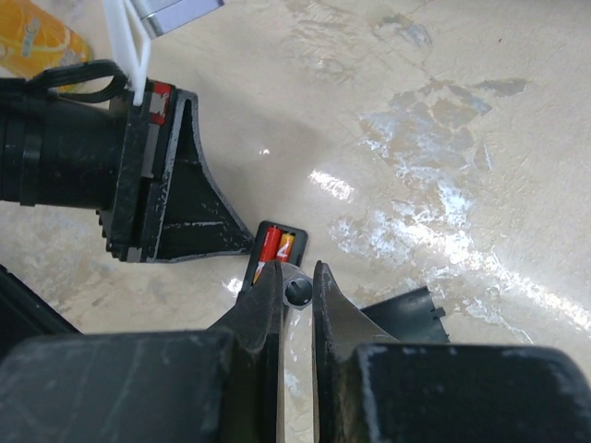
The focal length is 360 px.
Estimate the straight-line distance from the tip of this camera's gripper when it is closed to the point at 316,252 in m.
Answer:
0.119

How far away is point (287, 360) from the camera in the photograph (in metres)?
0.261

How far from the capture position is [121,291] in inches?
12.03

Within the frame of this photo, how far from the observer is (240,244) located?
257 mm

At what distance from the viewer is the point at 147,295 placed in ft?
0.979

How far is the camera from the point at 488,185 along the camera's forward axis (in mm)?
245

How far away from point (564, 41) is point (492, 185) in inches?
4.40

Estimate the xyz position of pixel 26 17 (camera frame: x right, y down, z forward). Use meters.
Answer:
(-0.224, -0.169, 0.292)

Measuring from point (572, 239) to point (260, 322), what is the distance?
9.07 inches

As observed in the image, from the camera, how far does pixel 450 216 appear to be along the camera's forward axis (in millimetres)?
248

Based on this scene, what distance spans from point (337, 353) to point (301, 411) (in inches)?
8.73

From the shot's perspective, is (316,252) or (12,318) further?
(12,318)

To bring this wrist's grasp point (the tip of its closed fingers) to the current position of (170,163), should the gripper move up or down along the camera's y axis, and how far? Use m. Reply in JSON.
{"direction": "up", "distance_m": 0.052}

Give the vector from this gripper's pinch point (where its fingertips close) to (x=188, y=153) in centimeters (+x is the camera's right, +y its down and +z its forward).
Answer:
(-6.3, -5.9, 5.4)

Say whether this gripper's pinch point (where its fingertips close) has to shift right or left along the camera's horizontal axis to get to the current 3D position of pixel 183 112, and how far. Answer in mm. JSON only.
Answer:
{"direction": "left", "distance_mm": 61}

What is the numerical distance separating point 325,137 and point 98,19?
0.905 feet

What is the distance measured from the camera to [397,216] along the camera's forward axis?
0.844ft

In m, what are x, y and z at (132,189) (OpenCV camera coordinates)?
(-0.086, -0.019, 0.183)

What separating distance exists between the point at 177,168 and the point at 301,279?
0.376ft

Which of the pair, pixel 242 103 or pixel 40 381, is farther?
pixel 242 103

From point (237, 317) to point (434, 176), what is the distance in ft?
0.677

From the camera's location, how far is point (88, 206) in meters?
0.192

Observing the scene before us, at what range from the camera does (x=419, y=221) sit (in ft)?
0.829

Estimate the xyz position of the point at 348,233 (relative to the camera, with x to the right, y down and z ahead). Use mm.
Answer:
(33, 5, 264)

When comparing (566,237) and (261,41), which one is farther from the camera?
(261,41)

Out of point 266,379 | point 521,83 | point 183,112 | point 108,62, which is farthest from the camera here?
point 521,83

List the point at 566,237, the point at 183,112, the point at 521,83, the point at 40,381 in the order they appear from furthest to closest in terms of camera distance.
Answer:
the point at 521,83, the point at 566,237, the point at 183,112, the point at 40,381
